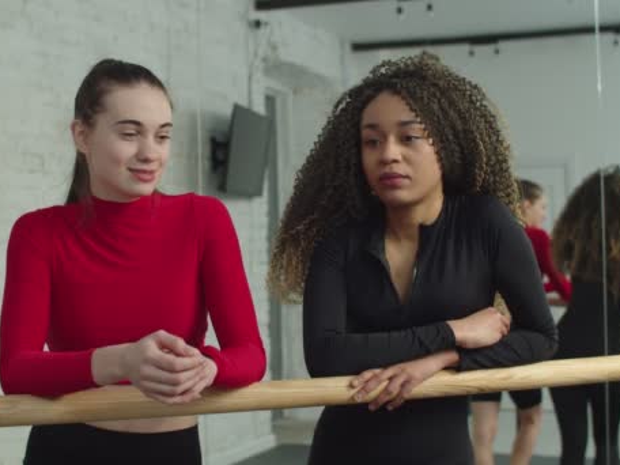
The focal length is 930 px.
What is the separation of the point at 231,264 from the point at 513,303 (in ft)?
1.60

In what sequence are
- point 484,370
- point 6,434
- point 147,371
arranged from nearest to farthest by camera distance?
point 147,371 < point 484,370 < point 6,434

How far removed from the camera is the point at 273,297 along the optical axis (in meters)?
3.11

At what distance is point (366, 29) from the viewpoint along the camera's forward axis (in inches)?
121

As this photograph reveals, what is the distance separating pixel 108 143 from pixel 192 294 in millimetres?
275

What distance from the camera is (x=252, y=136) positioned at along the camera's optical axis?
11.0ft

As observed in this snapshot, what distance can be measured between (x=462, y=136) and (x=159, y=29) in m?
2.11

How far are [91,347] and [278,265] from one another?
46cm

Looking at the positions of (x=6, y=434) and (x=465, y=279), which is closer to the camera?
(x=465, y=279)

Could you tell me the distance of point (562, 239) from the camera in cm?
306

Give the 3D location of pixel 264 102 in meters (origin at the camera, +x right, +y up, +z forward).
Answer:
(-0.16, 0.46, 3.31)

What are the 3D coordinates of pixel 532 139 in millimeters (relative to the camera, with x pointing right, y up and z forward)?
(721, 302, 3028)

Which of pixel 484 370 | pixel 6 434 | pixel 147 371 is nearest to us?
pixel 147 371

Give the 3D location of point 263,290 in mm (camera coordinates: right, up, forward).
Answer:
(-164, -202, 3244)

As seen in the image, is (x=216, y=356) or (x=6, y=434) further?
(x=6, y=434)

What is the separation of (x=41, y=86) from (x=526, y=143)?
161 centimetres

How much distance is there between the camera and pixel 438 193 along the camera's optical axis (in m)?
1.63

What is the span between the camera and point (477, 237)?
1.58m

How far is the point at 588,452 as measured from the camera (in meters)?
3.26

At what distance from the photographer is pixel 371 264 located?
5.26 ft

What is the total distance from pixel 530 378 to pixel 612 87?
1933 millimetres

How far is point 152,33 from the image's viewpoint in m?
3.47

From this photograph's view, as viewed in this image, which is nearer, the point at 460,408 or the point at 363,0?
the point at 460,408
